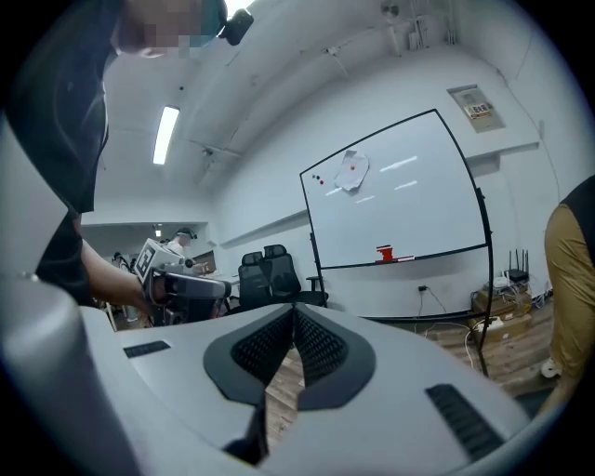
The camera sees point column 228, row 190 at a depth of 3.0 m.
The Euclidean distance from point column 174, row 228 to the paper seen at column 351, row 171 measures 4.5 m.
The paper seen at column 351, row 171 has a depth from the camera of 1.0 m.
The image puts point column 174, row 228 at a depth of 3.2 m.
